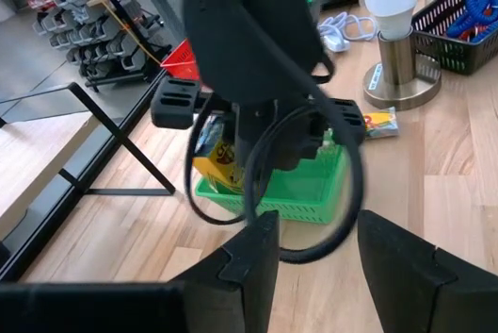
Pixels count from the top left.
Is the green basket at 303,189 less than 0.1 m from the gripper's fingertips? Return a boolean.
False
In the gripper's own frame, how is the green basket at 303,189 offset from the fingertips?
0.002 m to the right, 0.083 m down, 0.230 m forward
